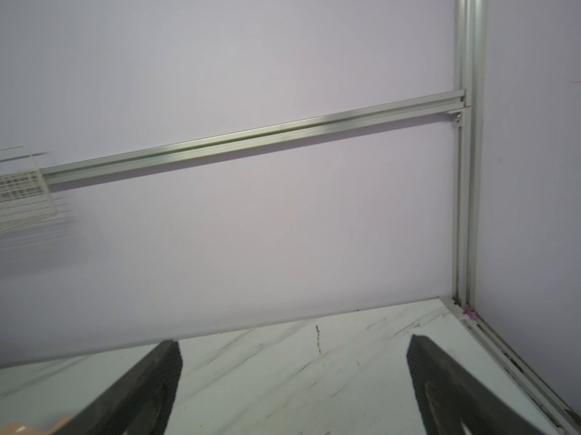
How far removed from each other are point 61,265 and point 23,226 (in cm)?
10.2

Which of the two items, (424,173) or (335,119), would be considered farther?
(424,173)

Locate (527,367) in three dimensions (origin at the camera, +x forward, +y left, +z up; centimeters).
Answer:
(41.8, -40.1, -23.8)

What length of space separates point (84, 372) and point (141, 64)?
1.972ft

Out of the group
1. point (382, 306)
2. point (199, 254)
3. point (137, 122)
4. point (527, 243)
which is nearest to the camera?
point (527, 243)

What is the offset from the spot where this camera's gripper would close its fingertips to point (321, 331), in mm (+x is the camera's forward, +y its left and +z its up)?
(423, -64, -174)

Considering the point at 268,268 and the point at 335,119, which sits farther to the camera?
the point at 268,268

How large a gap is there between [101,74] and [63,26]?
8.3cm

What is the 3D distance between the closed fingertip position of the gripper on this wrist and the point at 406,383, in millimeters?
397

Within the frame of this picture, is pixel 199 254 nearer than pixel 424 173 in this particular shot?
No

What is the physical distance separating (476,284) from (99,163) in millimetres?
791

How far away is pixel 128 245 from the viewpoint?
0.538 meters

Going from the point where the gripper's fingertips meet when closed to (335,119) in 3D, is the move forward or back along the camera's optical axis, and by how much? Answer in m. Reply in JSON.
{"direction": "forward", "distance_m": 0.335}

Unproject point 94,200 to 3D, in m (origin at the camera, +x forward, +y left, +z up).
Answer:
(0.506, 0.404, 0.033)

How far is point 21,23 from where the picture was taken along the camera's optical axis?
40.2 cm

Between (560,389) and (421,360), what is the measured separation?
49.8 cm

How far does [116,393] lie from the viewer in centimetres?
6.9

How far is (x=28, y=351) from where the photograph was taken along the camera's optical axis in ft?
2.042

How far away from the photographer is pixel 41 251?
543mm

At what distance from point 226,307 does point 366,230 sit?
36.2 centimetres

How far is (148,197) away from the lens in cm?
50.3

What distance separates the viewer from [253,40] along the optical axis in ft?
1.342

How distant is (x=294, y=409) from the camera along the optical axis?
15.25 inches

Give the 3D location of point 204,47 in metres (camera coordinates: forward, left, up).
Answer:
(0.412, 0.148, 0.273)

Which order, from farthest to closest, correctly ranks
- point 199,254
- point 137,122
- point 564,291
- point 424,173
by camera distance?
point 199,254
point 424,173
point 137,122
point 564,291

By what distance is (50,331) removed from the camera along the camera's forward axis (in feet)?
1.987

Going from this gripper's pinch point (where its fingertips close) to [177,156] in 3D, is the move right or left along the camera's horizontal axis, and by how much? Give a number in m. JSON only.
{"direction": "left", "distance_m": 0.208}
